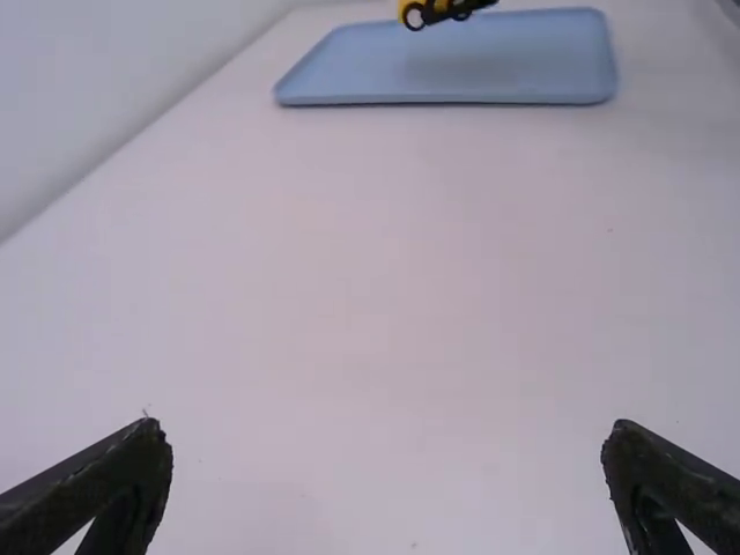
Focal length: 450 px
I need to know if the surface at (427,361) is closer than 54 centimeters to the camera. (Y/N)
Y.
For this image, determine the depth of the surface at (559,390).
About 22.9 centimeters.
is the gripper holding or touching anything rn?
No, nothing between the open jaws.
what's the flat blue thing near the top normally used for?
It's a tray, normally used for holding or carrying small items.
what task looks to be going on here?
It looks like a pick-and-place job with a toy vehicle and a tray, though the exact step isn't clear.
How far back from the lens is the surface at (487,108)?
About 45.7 centimeters.
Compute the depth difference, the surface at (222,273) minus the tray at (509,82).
About -15.9 centimeters.
